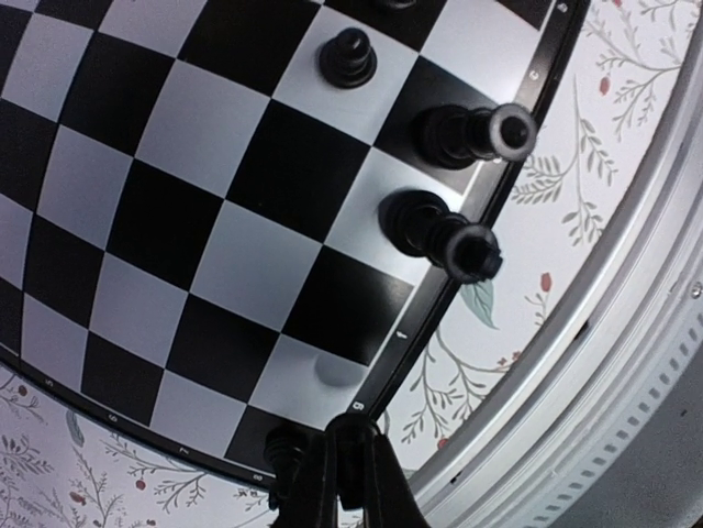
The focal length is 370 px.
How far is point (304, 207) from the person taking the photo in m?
0.105

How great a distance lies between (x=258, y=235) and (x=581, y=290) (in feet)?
0.445

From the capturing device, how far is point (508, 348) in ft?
0.477

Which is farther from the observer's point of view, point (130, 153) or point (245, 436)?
point (245, 436)

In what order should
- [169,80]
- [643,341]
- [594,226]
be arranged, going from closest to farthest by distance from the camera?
1. [169,80]
2. [594,226]
3. [643,341]

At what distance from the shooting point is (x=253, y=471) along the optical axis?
0.131 metres

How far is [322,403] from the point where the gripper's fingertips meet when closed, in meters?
0.032

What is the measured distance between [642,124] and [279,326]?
6.82 inches

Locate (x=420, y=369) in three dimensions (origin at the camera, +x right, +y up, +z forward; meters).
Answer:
(0.028, -0.044, 0.143)

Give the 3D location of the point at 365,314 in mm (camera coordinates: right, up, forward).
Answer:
(5, -17, 116)

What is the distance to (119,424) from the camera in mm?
120

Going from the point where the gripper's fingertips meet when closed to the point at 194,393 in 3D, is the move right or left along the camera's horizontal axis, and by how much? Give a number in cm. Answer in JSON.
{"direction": "left", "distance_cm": 5.4}

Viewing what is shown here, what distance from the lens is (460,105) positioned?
3.99 inches

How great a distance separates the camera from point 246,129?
0.321 ft

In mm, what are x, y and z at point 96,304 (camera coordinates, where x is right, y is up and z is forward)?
(-85, -15, 106)

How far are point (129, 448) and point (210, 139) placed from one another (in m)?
0.148

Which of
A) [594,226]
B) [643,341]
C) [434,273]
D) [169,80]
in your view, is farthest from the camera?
[643,341]

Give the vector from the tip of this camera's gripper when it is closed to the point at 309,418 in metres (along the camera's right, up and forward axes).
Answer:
(-0.014, -0.005, 0.031)

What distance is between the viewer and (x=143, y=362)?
11.4 cm

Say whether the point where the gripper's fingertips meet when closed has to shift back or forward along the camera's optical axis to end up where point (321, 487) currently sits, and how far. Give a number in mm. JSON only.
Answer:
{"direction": "back", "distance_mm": 27}

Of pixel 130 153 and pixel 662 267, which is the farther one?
pixel 662 267

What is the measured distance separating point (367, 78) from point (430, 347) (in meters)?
0.099

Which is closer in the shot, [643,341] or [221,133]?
[221,133]

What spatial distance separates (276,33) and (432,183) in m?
0.063

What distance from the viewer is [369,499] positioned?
66 millimetres

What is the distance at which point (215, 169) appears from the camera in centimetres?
10.0

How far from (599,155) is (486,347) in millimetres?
93
